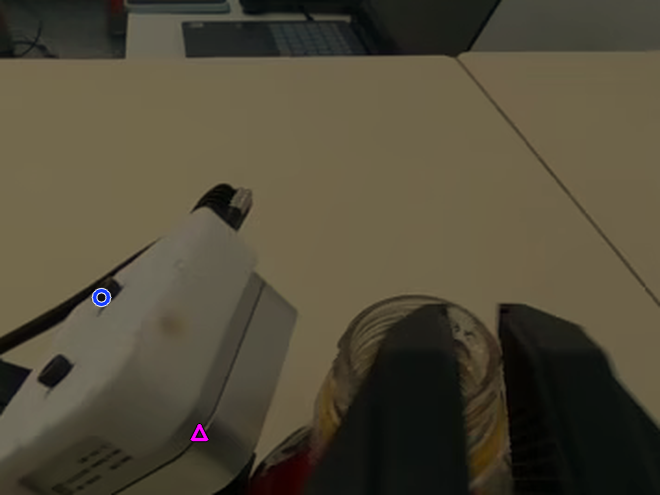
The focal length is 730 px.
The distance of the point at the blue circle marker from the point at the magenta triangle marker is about 0.035 m.
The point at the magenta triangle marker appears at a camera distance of 0.111 m.
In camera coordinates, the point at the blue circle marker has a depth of 0.132 m.
